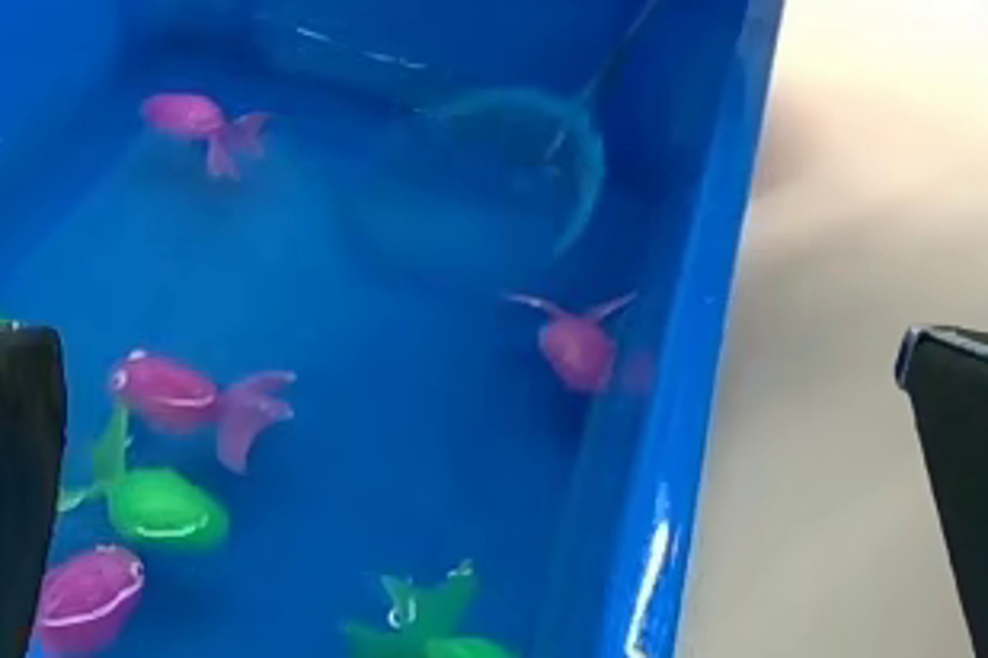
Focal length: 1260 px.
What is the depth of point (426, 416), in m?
0.29
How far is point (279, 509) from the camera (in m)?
0.26
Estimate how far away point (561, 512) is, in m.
0.28
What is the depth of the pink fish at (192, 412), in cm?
28.0
